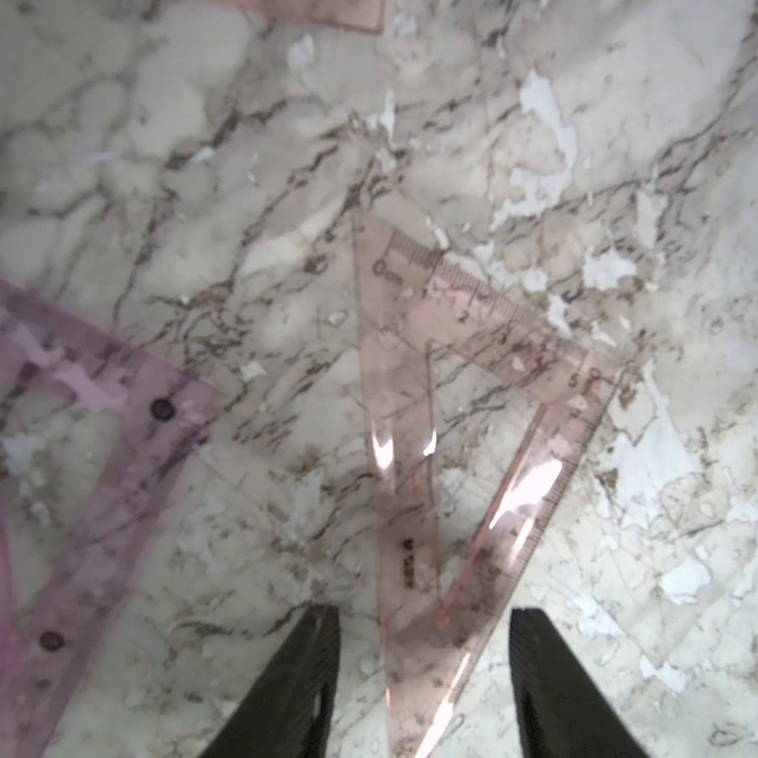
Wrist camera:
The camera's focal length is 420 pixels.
The horizontal offset in the image from the tool tip to the purple triangular ruler seen at (8, 458) is 8.0cm left.
